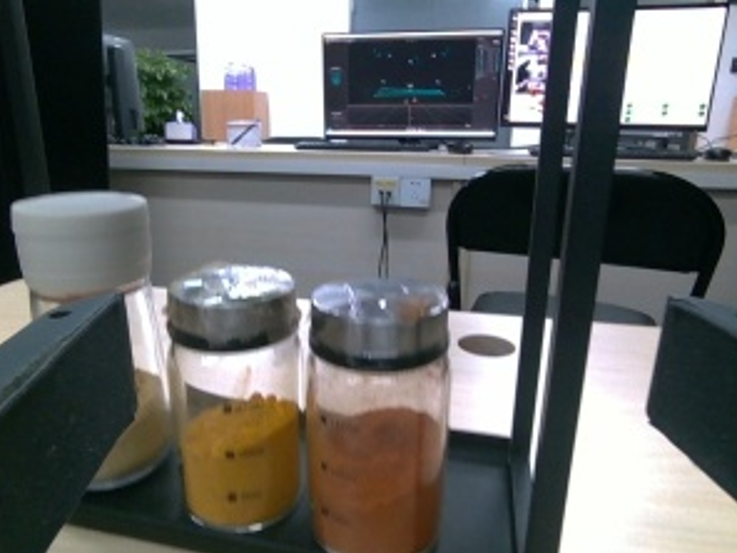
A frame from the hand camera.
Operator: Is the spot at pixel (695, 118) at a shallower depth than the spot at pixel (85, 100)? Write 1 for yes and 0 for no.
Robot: 0
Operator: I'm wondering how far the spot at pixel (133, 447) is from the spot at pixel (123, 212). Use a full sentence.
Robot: From the spot at pixel (123, 212) to the spot at pixel (133, 447) it is 0.4 feet.
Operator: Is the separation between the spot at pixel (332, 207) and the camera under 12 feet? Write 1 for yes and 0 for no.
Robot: 1
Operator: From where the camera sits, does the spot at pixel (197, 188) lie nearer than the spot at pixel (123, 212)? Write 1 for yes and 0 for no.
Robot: 0
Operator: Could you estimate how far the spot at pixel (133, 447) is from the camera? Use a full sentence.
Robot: The depth of the spot at pixel (133, 447) is 1.0 feet.
